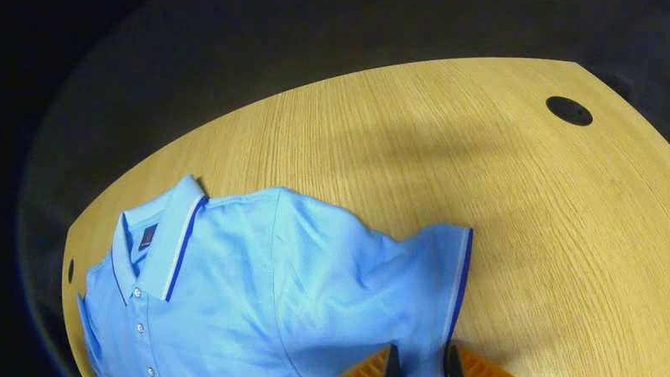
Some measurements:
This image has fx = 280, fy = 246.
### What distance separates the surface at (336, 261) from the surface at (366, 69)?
About 255 millimetres

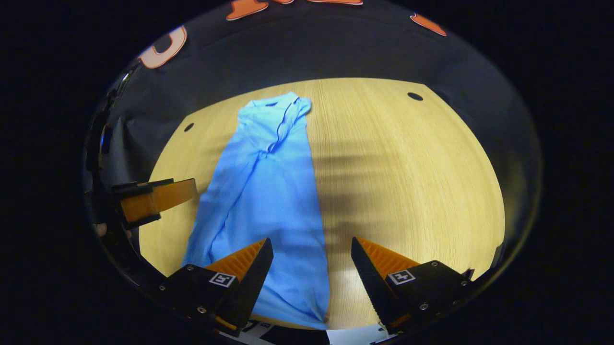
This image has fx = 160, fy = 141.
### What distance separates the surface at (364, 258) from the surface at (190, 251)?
About 293 millimetres

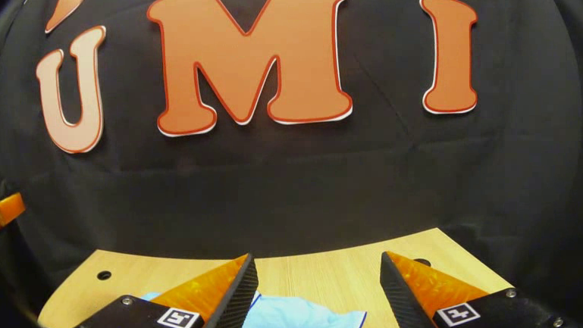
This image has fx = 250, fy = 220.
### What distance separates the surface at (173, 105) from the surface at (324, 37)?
About 305 millimetres

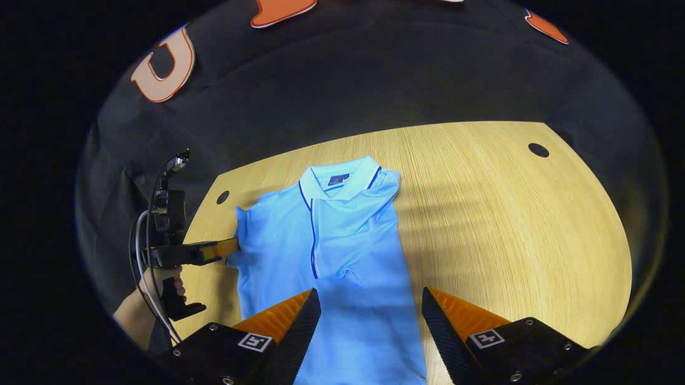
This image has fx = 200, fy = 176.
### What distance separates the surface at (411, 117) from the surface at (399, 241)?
About 348 millimetres

